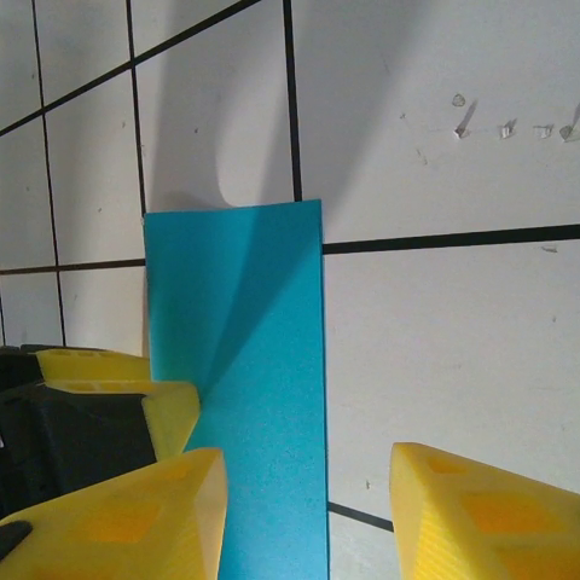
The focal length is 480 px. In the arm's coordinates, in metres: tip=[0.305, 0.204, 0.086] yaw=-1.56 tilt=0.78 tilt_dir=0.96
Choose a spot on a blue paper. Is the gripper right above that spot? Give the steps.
Blue paper: pixel (235, 274)
Where the gripper would land: (452, 392)
Error right in the picture ~ -0.093 m
Error up in the picture ~ 0.039 m
Picture right, in the arm's axes = (cos(yaw), sin(yaw)) = (cos(-1.56), sin(-1.56)) = (0.011, -1.000)
Picture up, in the arm's axes = (-sin(yaw), cos(yaw)) = (1.000, 0.011)
Move = error right * picture right + error up * picture up = -0.093 * (0.011, -1.000) + 0.039 * (1.000, 0.011) = (0.038, 0.093) m
Target = tip + move = (0.305, 0.204) + (0.038, 0.093) = (0.343, 0.297) m
Length of the move = sqrt(0.038**2 + 0.093**2) = 0.100 m
Lined up (within 0.02 m)? 0.100 >= 0.02, so no
